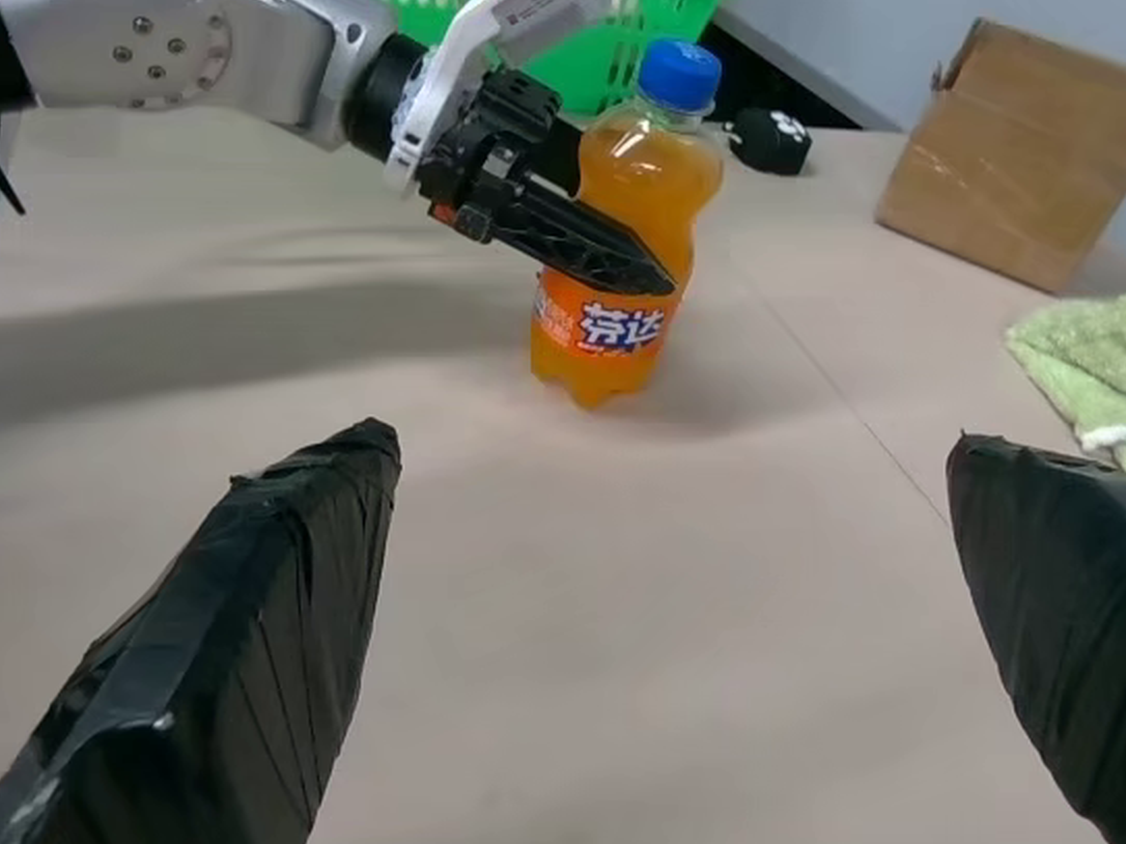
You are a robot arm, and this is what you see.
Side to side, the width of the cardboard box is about 13 cm.
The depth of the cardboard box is 50 cm.
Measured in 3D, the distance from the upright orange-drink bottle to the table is 15 cm.
